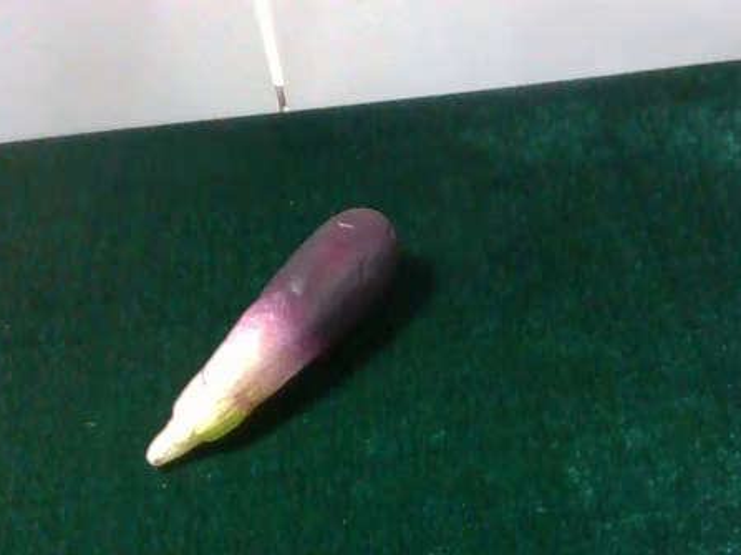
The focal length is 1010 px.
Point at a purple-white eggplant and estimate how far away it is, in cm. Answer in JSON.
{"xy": [277, 332], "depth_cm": 48.0}
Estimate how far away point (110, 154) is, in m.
0.631
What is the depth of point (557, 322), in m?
0.535
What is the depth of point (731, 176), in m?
0.618
